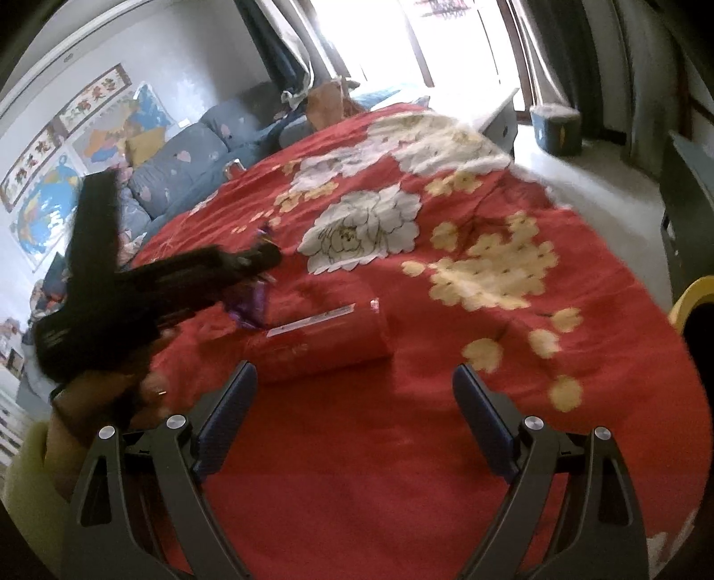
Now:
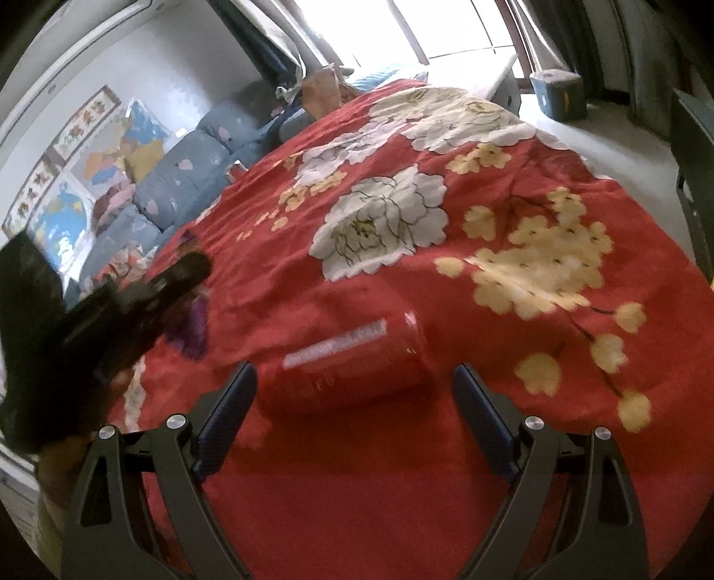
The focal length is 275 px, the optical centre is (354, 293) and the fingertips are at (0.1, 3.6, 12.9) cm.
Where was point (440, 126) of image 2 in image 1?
[426, 152]
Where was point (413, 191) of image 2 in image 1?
[392, 206]
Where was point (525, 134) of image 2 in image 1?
[499, 165]
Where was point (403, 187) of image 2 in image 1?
[385, 201]
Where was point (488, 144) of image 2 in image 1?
[463, 172]
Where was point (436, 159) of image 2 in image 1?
[417, 181]
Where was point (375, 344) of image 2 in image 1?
[344, 321]
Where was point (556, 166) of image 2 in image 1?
[519, 194]
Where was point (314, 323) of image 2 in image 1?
[296, 306]
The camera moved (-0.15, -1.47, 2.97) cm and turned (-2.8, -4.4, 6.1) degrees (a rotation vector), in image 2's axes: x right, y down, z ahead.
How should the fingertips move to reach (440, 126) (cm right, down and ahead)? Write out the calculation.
Same point in image 1: (426, 152)
Lens distortion: too large to triangulate
Depth by eye ≈ 21.7 cm
Right of the camera ≈ 8.1 cm
Down from the camera ≈ -15.8 cm
From the fingertips = (right, down, depth) - fingertips = (8.1, -15.8, 21.7) - (0.1, 3.6, 12.9) = (8.0, -19.4, 8.8) cm
Between the fingers? no
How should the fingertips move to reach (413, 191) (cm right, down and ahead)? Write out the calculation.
Same point in image 1: (392, 206)
Lens distortion: small
Corrected for the turn = (392, 206) rotated by (2.8, 4.4, -6.1) degrees = (404, 185)
Disparity in x = 404 - 413 = -9 px, too small to triangulate
Depth by eye ≈ 17.9 cm
Right of the camera ≈ 4.0 cm
Down from the camera ≈ -7.1 cm
From the fingertips = (right, down, depth) - fingertips = (4.0, -7.1, 17.9) - (0.1, 3.6, 12.9) = (3.9, -10.7, 5.0) cm
Between the fingers? no
